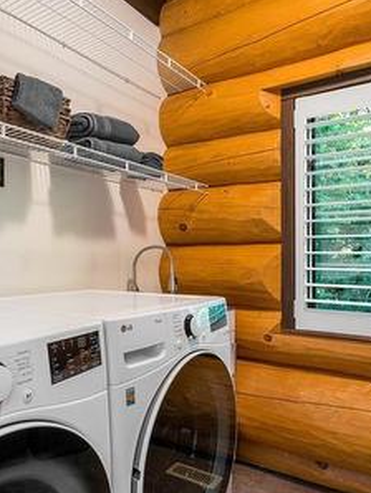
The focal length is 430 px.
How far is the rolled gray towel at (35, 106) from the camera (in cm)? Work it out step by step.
Opposite edges: (10, 96), (62, 112)
True size ≈ 16.5 cm
Size in pixels = √((62 - 10)² + (112 - 96)²) = 54 px
Distance from the camera = focal length · true size / size in pixels = 430 · 16.5 / 54 = 131.4 cm
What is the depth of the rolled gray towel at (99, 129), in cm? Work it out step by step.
Opposite edges: (67, 130), (139, 135)
True size ≈ 27.1 cm
Size in pixels = √((139 - 67)² + (135 - 130)²) = 72 px
Distance from the camera = focal length · true size / size in pixels = 430 · 27.1 / 72 = 161.8 cm
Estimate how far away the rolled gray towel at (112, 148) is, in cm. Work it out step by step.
Opposite edges: (76, 140), (142, 156)
True size ≈ 25.5 cm
Size in pixels = √((142 - 76)² + (156 - 140)²) = 68 px
Distance from the camera = focal length · true size / size in pixels = 430 · 25.5 / 68 = 161.2 cm
